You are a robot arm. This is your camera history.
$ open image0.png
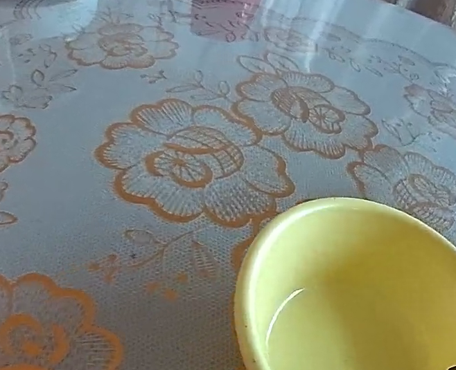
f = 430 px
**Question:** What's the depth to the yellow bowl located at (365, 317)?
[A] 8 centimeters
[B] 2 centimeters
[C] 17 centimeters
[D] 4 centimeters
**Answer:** [C] 17 centimeters

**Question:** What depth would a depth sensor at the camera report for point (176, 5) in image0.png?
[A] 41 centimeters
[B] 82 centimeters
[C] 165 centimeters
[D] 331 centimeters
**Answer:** [A] 41 centimeters

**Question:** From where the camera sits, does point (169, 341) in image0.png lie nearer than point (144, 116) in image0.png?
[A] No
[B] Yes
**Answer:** [B] Yes

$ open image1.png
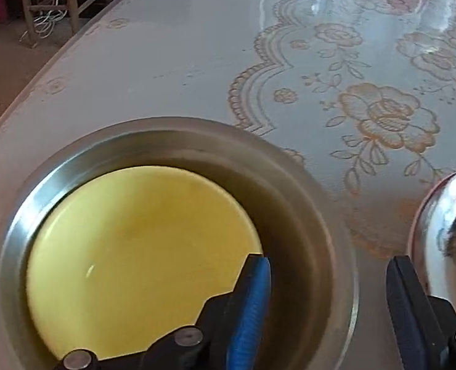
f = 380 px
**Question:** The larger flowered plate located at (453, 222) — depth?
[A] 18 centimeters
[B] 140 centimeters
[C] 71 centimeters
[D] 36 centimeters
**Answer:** [A] 18 centimeters

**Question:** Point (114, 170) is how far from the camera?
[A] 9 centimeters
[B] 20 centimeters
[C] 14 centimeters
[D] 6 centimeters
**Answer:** [B] 20 centimeters

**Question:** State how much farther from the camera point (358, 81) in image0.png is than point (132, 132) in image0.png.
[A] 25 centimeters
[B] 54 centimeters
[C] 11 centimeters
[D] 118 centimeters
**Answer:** [C] 11 centimeters

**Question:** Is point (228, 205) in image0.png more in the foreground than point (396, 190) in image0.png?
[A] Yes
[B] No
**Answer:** [A] Yes

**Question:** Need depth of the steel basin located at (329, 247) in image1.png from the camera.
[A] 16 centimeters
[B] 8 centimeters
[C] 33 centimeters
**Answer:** [A] 16 centimeters

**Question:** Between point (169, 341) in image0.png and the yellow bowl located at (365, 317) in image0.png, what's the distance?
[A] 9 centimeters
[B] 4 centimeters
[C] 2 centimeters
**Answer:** [A] 9 centimeters

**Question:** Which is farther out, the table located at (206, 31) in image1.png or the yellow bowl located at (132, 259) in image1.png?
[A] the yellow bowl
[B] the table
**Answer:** [B] the table

